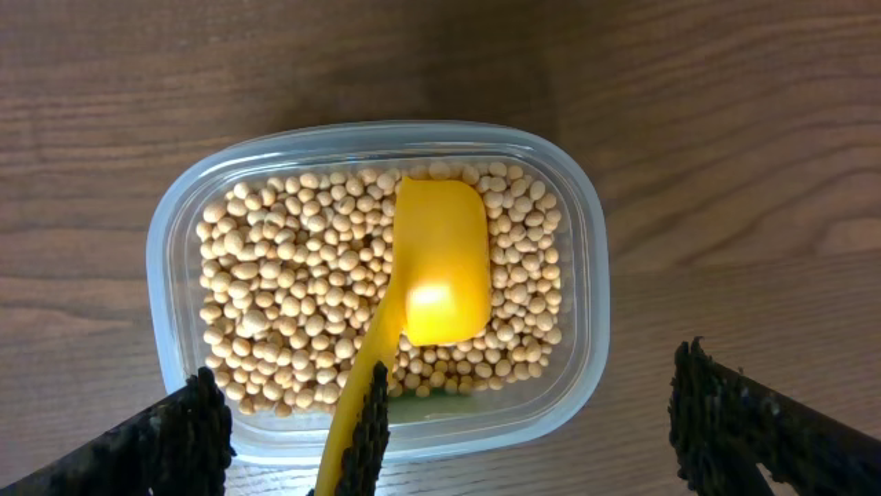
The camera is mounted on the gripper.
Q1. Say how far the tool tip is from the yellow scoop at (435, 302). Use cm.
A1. 5.8 centimetres

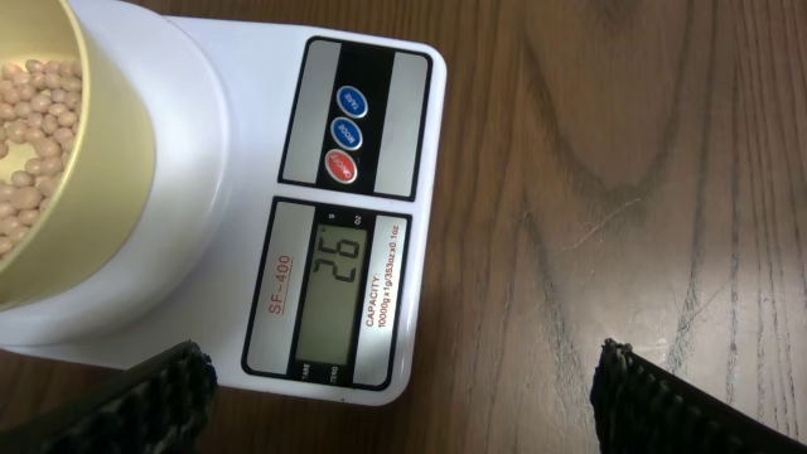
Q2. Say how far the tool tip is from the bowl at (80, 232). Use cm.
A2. 9.8 centimetres

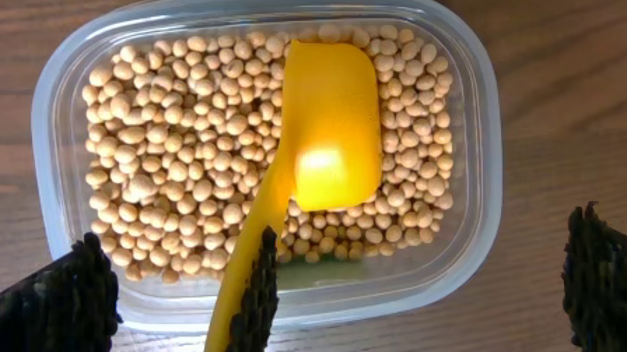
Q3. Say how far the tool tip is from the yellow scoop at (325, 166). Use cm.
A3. 5.8 centimetres

